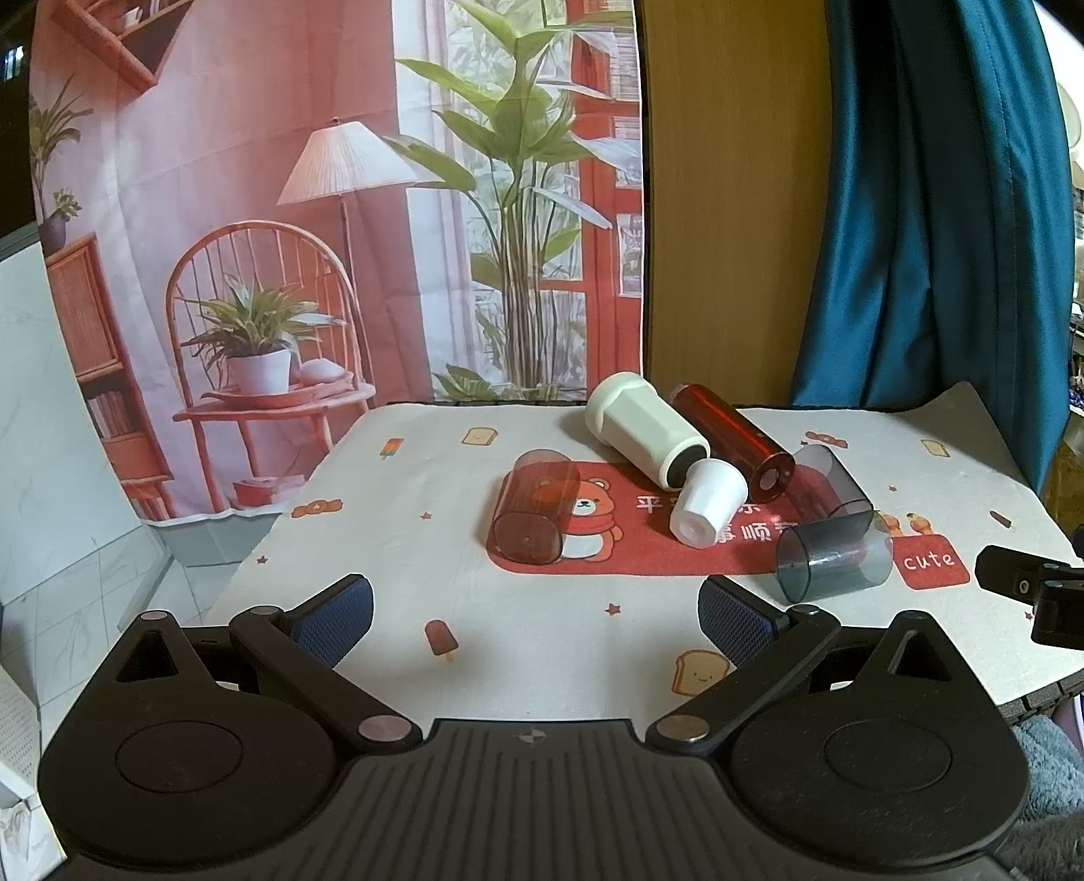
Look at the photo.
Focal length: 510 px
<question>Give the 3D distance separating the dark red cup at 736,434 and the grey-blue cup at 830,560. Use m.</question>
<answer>Around 0.204 meters</answer>
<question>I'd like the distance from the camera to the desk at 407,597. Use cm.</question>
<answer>Around 41.8 centimeters</answer>
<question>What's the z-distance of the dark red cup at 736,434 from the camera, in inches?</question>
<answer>Around 20.6 inches</answer>
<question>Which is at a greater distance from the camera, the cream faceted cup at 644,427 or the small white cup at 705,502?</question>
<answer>The cream faceted cup</answer>
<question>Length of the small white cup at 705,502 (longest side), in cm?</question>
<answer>Around 8.6 centimeters</answer>
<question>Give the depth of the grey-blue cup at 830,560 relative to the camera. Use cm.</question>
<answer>Around 35.2 centimeters</answer>
